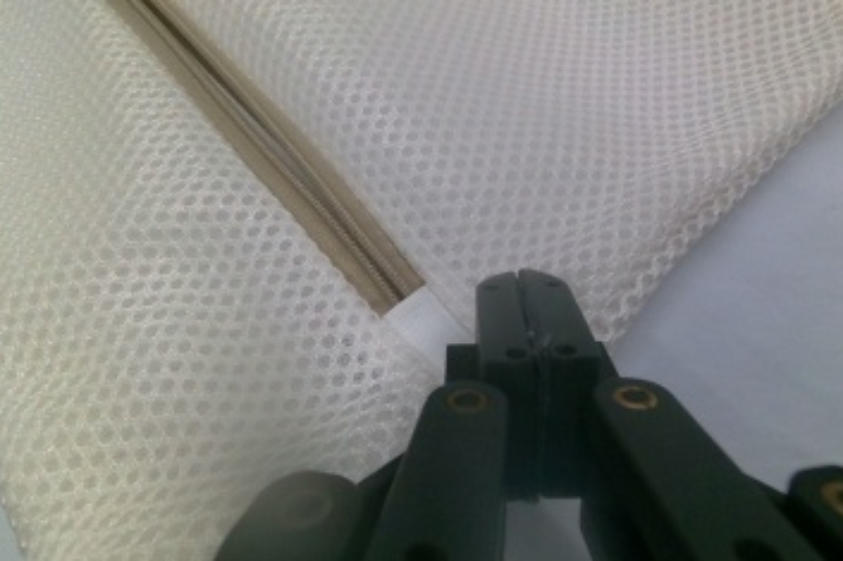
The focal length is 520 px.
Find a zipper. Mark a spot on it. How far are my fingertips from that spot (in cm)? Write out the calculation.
Where the fingertips would meet: at (513, 316), depth ≈ 11.2 cm
Zipper: at (287, 168), depth ≈ 12.0 cm
Ahead = object depth - fingertip depth = 12.0 - 11.2 = 0.8 cm
Right of the fingertips ≈ -5.2 cm
Down from the fingertips ≈ -3.4 cm
Distance = √(ahead² + right² + down²) = √(0.8² + (-5.2)² + (-3.4)²) = 6.3 cm
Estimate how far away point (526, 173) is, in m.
0.11
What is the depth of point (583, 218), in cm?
10.4
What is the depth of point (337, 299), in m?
0.10
